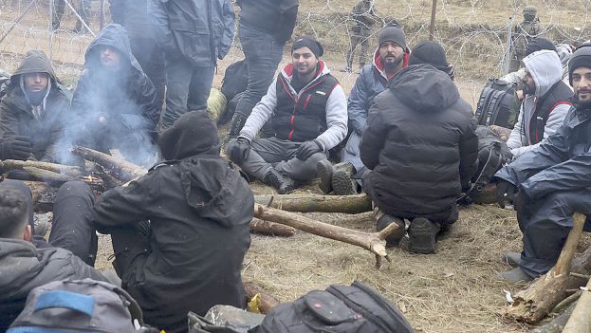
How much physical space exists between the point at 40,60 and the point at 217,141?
2.84m

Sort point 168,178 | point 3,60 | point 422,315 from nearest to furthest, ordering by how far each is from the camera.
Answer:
point 168,178 → point 422,315 → point 3,60

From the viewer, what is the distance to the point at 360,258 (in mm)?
5077

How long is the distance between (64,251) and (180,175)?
2.54ft

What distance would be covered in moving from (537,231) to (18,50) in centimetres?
1284

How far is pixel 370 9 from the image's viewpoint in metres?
14.4

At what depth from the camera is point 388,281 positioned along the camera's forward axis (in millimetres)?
4753

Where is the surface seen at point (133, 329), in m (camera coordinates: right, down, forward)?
(-0.66, 0.67, 2.70)

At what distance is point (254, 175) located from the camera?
646 centimetres

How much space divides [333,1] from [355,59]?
2.90 meters

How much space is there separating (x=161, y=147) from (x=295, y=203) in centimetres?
216

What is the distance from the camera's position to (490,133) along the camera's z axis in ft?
20.8

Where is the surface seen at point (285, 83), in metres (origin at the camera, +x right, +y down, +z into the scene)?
(-0.11, -0.85, 6.68)

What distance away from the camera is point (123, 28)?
264 inches

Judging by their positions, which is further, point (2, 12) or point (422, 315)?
point (2, 12)

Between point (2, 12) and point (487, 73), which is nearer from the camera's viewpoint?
point (487, 73)

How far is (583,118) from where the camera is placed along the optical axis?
4.64 metres

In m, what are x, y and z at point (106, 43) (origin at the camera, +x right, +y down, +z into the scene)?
(-1.88, -1.23, 6.41)

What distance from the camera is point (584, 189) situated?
454 cm

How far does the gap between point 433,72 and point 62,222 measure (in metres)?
2.92

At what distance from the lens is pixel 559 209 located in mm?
4538

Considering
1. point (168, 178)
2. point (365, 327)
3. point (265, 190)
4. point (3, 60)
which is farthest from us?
point (3, 60)

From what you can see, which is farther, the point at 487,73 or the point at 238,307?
the point at 487,73
